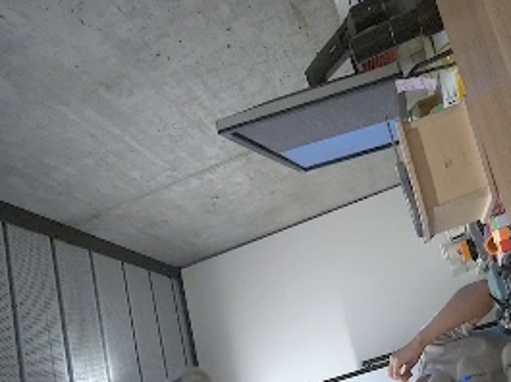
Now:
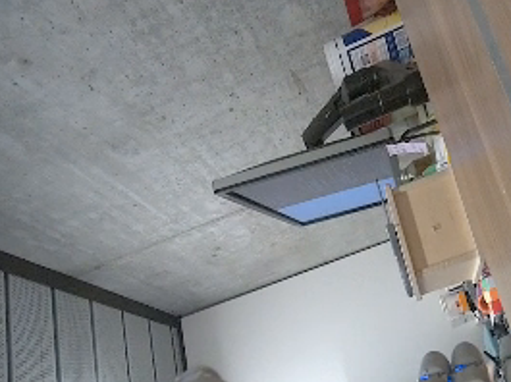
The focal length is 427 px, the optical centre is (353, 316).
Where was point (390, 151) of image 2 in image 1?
[399, 87]
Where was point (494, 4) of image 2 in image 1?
out of view
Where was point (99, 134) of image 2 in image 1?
[92, 72]
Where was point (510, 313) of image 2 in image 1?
out of view
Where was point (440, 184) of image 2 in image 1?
[452, 119]
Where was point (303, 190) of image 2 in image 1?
[307, 130]
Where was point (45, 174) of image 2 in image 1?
[37, 117]
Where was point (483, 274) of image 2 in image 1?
[493, 214]
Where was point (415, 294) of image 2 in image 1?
[425, 234]
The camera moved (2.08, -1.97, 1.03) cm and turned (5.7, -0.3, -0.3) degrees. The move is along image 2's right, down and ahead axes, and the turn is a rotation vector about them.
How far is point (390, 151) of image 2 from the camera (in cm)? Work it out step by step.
Same point in image 1: (399, 87)
Lens distortion: small, but non-square pixels can throw off triangulation
Depth: about 85.9 cm
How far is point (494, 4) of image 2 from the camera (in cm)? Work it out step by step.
Same point in image 1: out of view, so can't triangulate
Depth: about 25.6 cm
